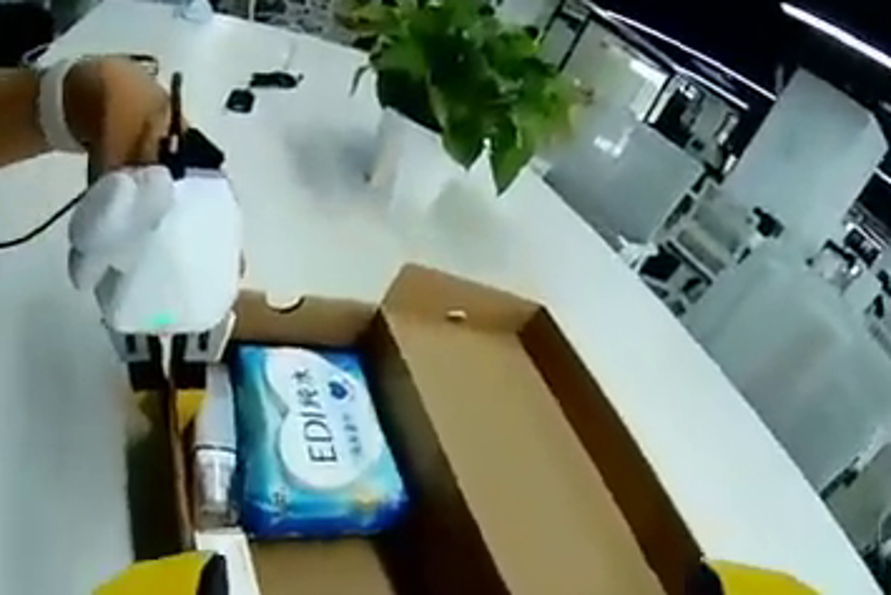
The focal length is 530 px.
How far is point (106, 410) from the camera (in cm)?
32.6
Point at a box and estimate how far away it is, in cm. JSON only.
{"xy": [530, 581], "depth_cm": 27.1}
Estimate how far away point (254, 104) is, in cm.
88.0
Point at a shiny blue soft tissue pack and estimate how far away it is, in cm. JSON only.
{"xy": [317, 475], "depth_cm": 29.5}
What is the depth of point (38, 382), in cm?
30.9
